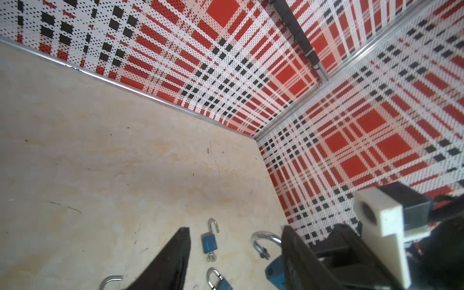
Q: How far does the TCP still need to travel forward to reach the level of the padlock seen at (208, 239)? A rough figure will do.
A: 209 millimetres
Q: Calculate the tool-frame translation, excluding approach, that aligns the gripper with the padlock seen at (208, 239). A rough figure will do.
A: left by 65 millimetres / down by 302 millimetres
